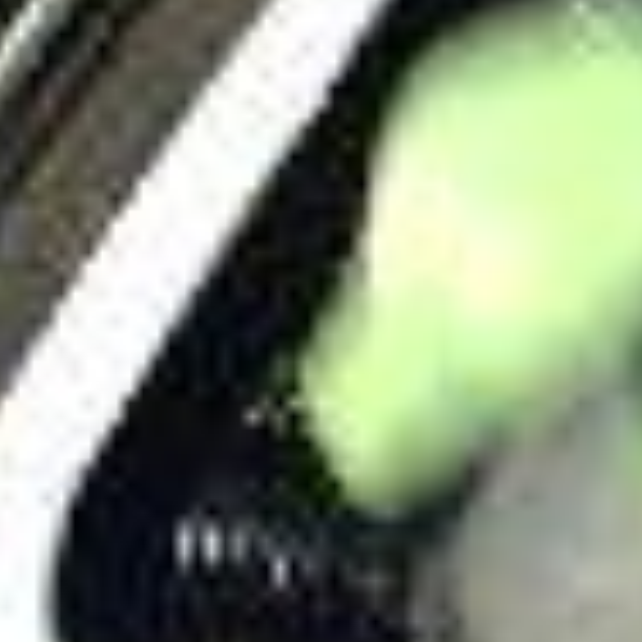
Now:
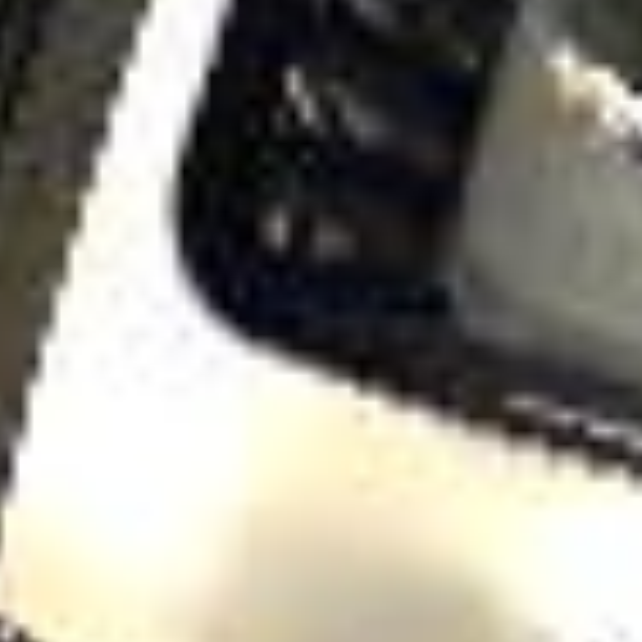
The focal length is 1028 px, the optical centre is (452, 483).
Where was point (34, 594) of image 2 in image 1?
out of view
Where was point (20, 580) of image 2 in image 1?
out of view
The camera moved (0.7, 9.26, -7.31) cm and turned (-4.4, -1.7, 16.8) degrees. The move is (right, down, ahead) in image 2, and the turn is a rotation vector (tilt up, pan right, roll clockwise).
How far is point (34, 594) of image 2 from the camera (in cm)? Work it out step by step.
In image 1: out of view, so can't triangulate
Depth ~ 50.2 cm
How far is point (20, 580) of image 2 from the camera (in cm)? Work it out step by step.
In image 1: out of view, so can't triangulate
Depth ~ 50.8 cm
